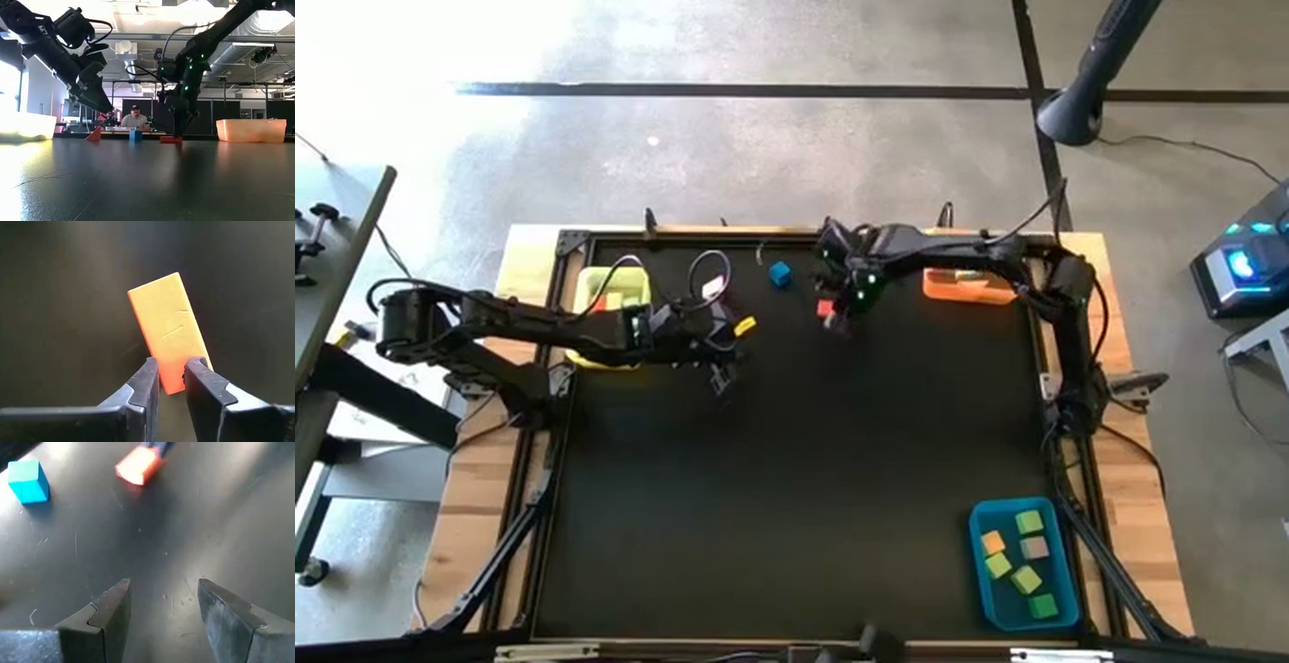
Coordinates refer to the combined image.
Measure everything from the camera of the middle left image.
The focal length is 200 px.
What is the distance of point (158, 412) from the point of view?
0.121 metres

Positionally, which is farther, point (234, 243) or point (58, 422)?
point (234, 243)

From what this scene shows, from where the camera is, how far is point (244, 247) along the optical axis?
0.107m

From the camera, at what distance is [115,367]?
12.0cm

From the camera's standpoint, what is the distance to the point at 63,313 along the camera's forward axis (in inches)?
4.71

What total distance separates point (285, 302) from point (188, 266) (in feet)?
0.188

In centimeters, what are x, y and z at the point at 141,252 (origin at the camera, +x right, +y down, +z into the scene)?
(-0.4, -4.4, 11.2)

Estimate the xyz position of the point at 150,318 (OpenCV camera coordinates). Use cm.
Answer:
(0.2, -0.7, 10.1)

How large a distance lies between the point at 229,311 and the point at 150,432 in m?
0.076

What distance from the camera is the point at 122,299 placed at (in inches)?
4.55

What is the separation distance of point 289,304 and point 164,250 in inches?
2.96

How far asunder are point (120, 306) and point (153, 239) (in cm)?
4.1

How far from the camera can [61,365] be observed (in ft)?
0.403

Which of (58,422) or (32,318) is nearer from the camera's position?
(58,422)

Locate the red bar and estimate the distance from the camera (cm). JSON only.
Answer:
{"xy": [169, 340], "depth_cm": 10.2}

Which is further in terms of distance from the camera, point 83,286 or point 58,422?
point 83,286

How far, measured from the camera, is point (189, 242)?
109 millimetres

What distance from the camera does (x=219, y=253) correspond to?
0.355ft
